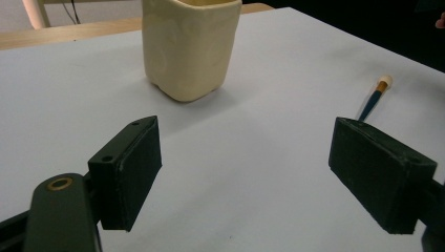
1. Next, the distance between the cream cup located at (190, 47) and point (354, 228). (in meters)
~0.219 metres
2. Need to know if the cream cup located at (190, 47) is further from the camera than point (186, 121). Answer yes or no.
no
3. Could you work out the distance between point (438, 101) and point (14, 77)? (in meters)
~0.632 metres
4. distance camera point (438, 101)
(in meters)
~0.400 metres
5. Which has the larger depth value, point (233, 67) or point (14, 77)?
point (233, 67)
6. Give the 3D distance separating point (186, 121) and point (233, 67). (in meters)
~0.152 metres
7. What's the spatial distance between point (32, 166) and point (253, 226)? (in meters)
~0.184 metres
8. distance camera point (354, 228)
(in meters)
~0.196 metres
